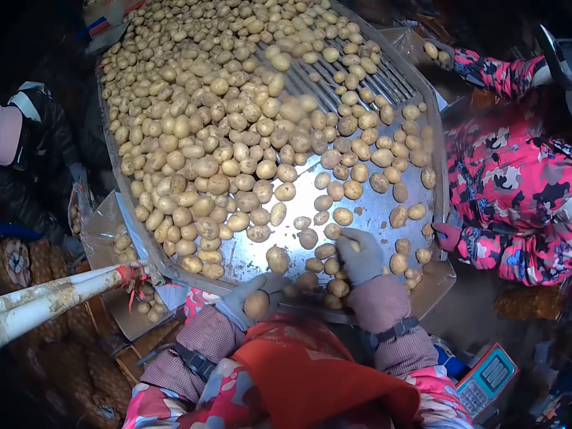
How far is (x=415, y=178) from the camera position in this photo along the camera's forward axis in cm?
55.6

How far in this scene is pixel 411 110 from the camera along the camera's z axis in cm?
53.9

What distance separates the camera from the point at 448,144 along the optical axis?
1.858 ft

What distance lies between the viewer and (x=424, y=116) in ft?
1.908

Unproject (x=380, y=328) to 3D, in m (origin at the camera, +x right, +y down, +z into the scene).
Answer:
(0.165, 0.207, 0.331)

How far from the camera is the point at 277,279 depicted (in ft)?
1.639

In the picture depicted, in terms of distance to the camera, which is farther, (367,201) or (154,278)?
(367,201)

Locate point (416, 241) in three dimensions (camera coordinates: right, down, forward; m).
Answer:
(0.374, 0.079, 0.549)

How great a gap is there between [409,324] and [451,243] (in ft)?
0.879

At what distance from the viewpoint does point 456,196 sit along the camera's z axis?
521 mm

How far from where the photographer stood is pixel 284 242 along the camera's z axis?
543 mm

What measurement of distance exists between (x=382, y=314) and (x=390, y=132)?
1.672ft

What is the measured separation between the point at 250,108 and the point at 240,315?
46.5 cm

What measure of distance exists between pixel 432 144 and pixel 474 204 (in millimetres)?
221

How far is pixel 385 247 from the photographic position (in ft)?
1.792

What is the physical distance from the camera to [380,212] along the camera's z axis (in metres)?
0.558

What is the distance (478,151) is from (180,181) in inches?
29.80

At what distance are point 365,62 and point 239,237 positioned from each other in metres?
0.677

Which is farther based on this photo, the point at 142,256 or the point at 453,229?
the point at 142,256

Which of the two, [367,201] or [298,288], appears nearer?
[298,288]

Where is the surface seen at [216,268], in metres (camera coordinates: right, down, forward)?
(-0.172, 0.130, 0.510)
